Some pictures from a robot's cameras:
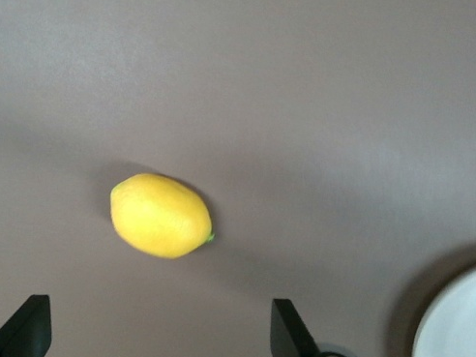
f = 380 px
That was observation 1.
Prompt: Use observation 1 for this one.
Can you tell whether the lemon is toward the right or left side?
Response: left

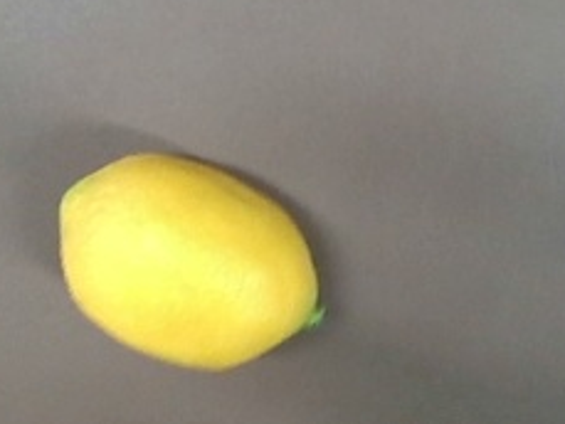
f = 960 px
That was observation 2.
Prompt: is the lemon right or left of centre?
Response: left

